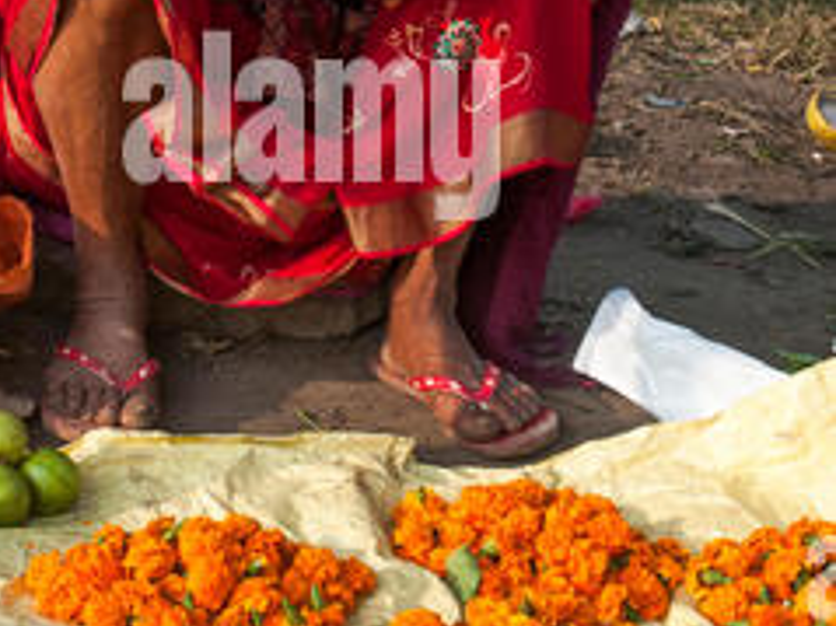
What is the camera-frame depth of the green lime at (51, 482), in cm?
264.8
